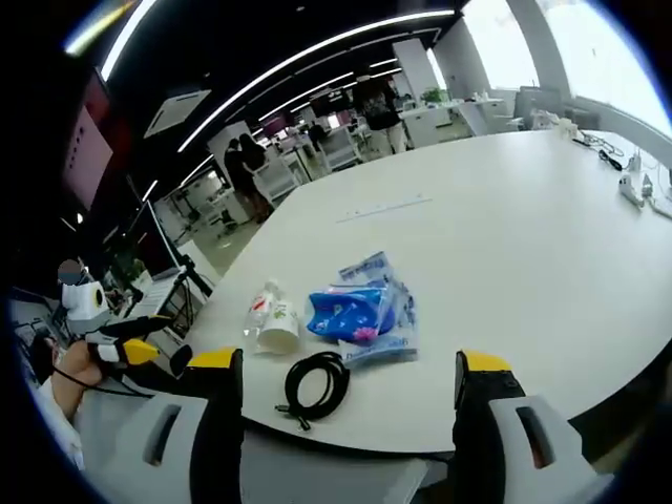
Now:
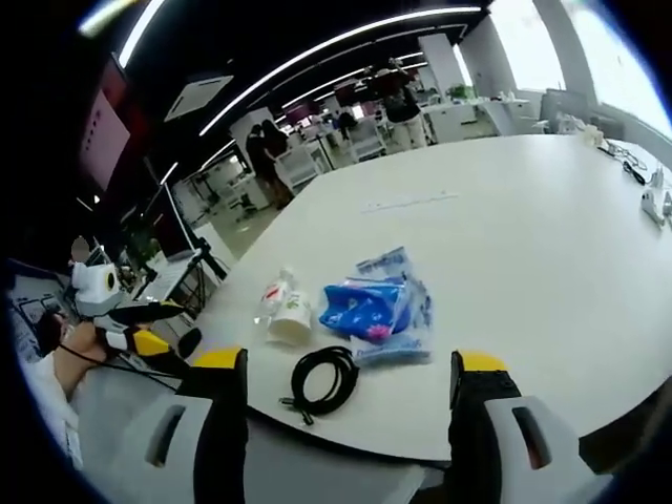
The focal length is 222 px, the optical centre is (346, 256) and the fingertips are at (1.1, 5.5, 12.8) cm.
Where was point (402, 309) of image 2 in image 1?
[386, 310]
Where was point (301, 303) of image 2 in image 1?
[288, 313]
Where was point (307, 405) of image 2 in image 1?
[302, 411]
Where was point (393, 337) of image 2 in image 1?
[379, 338]
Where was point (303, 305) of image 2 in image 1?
[290, 314]
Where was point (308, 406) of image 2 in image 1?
[303, 412]
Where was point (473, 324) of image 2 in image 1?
[456, 321]
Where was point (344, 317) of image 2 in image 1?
[331, 323]
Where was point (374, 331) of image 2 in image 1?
[360, 333]
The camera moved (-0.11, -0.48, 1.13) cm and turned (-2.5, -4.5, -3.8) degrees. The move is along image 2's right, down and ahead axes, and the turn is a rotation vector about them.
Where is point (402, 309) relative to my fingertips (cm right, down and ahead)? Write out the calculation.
Match in image 1: (386, 310)
Lens distortion: small
With the camera's turn undone = (386, 310) rotated by (2.5, 4.5, 3.8) degrees = (400, 304)
Disparity in y = 304 − 309 = -5 px, too small to triangulate
Depth by eye ≈ 31.4 cm
Right of the camera ≈ 8.2 cm
Down from the camera ≈ 7.8 cm
Offset = (right, down, depth) − fingertips = (8.2, 7.8, 31.4) − (1.1, 5.5, 12.8) = (7.1, 2.3, 18.6) cm
Between the fingers? no
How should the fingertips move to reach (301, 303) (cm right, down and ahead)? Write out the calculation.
Match in image 1: (288, 313)
Lens distortion: small
With the camera's turn undone = (288, 313) rotated by (2.5, 4.5, 3.8) degrees = (304, 299)
Disparity in y = 299 − 303 = -4 px, too small to triangulate
Depth by eye ≈ 37.5 cm
Right of the camera ≈ -7.7 cm
Down from the camera ≈ 8.3 cm
Offset = (right, down, depth) − fingertips = (-7.7, 8.3, 37.5) − (1.1, 5.5, 12.8) = (-8.8, 2.8, 24.7) cm
Between the fingers? no
